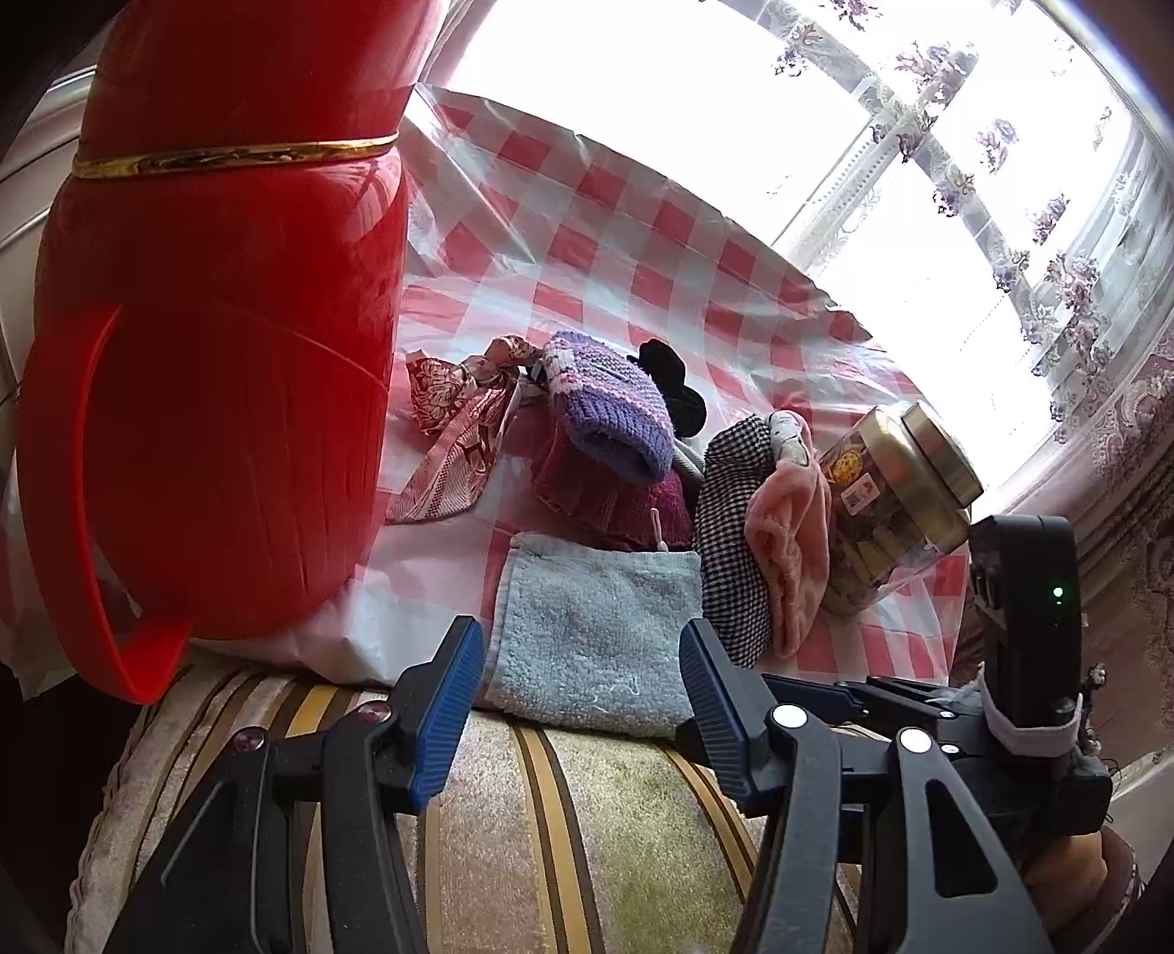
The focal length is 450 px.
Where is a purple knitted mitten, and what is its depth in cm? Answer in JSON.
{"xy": [605, 402], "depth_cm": 21.4}
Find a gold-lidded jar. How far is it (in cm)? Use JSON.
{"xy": [899, 475], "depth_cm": 26.3}
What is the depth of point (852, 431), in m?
0.32
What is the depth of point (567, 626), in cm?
19.2
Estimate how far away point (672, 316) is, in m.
0.53
